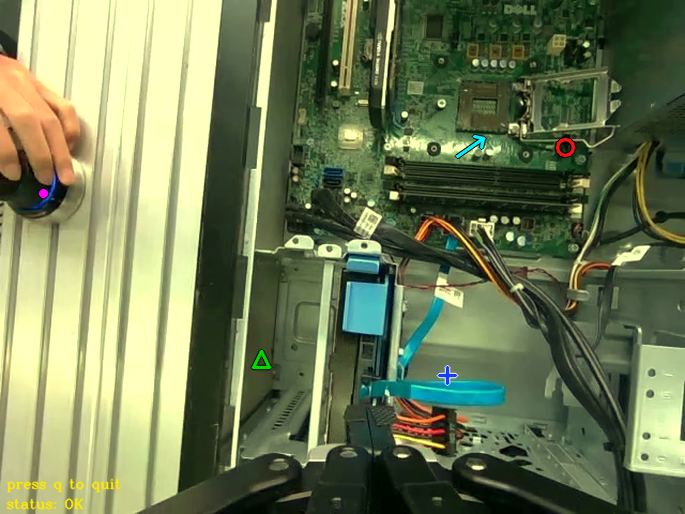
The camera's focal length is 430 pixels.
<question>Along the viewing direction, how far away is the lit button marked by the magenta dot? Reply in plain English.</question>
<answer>The camera depth at the lit button marked by the magenta dot is 14.9 inches.</answer>
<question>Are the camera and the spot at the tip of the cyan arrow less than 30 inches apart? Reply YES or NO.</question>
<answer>YES.</answer>
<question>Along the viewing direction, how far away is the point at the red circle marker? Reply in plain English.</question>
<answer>In camera coordinates, the point at the red circle marker has a depth of 13.2 inches.</answer>
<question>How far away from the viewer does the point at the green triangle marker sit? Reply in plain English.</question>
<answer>The point at the green triangle marker appears at a camera distance of 13.2 inches.</answer>
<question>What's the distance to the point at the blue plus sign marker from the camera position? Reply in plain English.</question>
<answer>The photo places the point at the blue plus sign marker at a depth of 14.5 inches.</answer>
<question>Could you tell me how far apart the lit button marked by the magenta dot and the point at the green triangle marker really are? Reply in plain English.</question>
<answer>The direct distance between the lit button marked by the magenta dot and the point at the green triangle marker works out to 9.9 inches.</answer>
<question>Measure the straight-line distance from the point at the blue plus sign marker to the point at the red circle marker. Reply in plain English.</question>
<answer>The vector from the point at the blue plus sign marker to the point at the red circle marker has a length of 8.3 inches.</answer>
